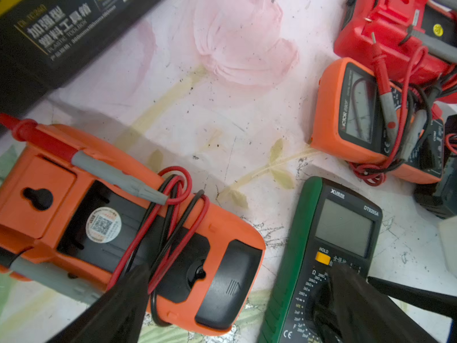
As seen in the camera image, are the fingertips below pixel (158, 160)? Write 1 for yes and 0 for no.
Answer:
1.
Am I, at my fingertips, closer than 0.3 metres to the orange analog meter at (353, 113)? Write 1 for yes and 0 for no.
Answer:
1
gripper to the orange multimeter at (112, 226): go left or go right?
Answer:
Pretty sure it's left.
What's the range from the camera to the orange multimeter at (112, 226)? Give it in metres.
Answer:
Depth: 0.119 metres.
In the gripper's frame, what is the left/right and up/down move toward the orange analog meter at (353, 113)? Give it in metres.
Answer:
The gripper should go 0.100 metres right and 0.050 metres up.
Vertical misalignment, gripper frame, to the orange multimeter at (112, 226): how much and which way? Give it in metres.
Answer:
Go 0.004 metres up.
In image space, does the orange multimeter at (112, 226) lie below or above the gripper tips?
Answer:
The orange multimeter at (112, 226) appears above the gripper tips in the photo.
